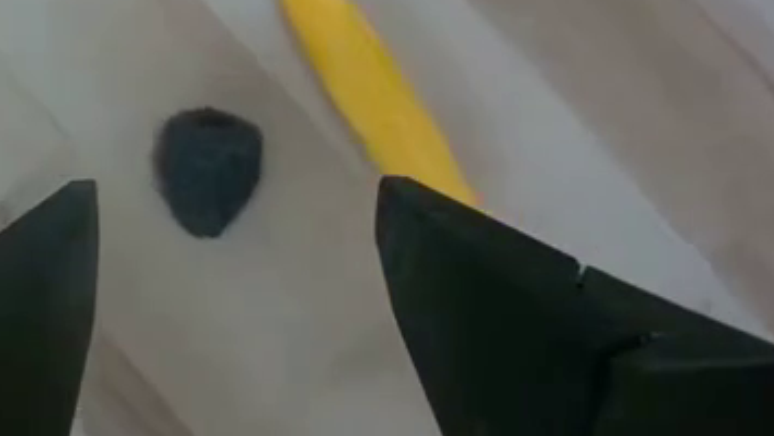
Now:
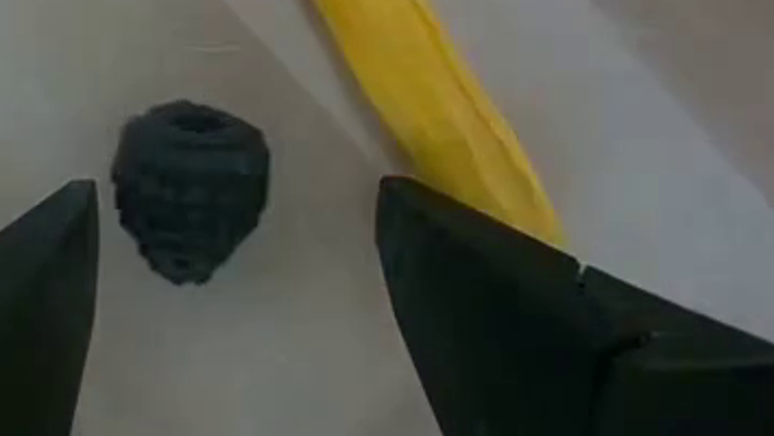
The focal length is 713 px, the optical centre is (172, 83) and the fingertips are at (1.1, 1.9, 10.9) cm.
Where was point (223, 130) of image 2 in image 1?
[232, 127]
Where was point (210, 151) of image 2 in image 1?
[222, 142]
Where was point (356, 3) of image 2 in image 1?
[328, 40]
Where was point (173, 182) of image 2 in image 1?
[194, 164]
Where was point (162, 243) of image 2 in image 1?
[187, 207]
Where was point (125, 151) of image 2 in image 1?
[161, 143]
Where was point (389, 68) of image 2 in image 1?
[351, 86]
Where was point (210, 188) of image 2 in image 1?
[221, 168]
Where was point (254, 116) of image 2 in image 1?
[255, 118]
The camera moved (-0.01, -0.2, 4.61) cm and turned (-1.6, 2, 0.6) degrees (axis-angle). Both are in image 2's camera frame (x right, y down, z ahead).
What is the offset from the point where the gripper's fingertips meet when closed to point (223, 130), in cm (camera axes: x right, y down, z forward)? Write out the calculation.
Match in image 1: (232, 127)
Lens distortion: small
With the camera's turn undone = (232, 127) rotated by (1.6, -2, -0.6) degrees = (207, 106)
Shift in y = 106 − 130 = -24 px
Pixels from centre = 106 − 83 = 23 px
Depth = (focal length × move down − pixels from centre × move ahead) ÷ shift = (713 × (-0.2) − 23 × 4.61) ÷ (-24) = (-142.6 − 106.03) ÷ (-24) = -248.63 ÷ (-24) = 10.4 cm
Right of the camera = (x − centre x) × depth ÷ focal length = (223 − 172) × 10.4 ÷ 713 = 0.7 cm
Down from the camera = (y − centre y) × depth ÷ focal length = (130 − 83) × 10.4 ÷ 713 = 0.7 cm
Offset = (right, down, depth) − fingertips = (0.7, 0.7, 10.4) − (1.1, 1.9, 10.9) = (-0.4, -1.2, -0.5) cm
Between the fingers? maybe
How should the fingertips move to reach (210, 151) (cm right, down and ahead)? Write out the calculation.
Match in image 1: (222, 142)
Lens distortion: small
With the camera's turn undone = (222, 142) rotated by (1.6, -2, -0.6) degrees = (197, 122)
Shift in y = 122 − 151 = -29 px
Pixels from centre = 122 − 83 = 39 px
Depth = (focal length × move down − pixels from centre × move ahead) ÷ shift = (713 × (-0.2) − 39 × 4.61) ÷ (-29) = (-142.6 − 179.79) ÷ (-29) = -322.39 ÷ (-29) = 11.1 cm
Right of the camera = (x − centre x) × depth ÷ focal length = (210 − 172) × 11.1 ÷ 713 = 0.6 cm
Down from the camera = (y − centre y) × depth ÷ focal length = (151 − 83) × 11.1 ÷ 713 = 1.1 cm
Offset = (right, down, depth) − fingertips = (0.6, 1.1, 11.1) − (1.1, 1.9, 10.9) = (-0.5, -0.8, 0.2) cm
Between the fingers? yes
